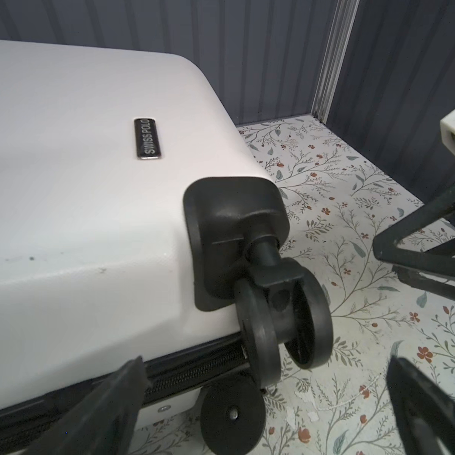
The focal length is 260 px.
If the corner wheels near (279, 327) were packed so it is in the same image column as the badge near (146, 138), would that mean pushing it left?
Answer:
Yes
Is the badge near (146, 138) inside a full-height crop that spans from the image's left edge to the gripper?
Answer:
Yes
